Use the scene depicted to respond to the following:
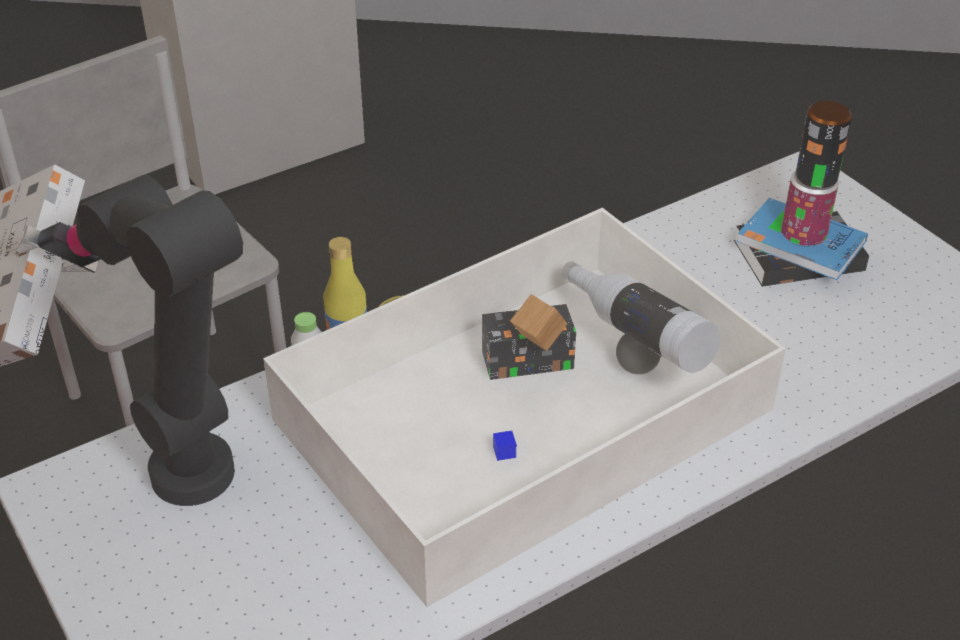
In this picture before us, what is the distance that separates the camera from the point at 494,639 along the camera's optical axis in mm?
2719

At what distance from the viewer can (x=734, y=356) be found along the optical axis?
1925mm

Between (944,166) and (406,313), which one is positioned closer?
(406,313)

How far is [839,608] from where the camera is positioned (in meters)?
2.777

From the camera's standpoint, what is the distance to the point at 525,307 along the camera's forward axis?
1869 millimetres

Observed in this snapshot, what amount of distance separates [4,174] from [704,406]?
1.718 meters

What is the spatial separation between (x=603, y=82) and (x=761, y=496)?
1.812 meters

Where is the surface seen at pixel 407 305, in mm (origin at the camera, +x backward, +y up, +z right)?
(-1919, 21, -105)

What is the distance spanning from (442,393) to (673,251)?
0.504m

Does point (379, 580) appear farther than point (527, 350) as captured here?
No

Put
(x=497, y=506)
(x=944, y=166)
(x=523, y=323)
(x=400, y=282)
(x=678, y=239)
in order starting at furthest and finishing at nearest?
(x=944, y=166) > (x=400, y=282) > (x=678, y=239) > (x=523, y=323) > (x=497, y=506)

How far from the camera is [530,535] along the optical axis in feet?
5.575

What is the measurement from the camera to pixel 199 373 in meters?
1.621

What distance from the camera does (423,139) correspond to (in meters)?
4.106

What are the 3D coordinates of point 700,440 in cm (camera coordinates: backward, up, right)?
(-182.9, -16.7, 30.5)

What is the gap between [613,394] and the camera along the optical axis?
6.322ft

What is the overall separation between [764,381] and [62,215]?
1021mm
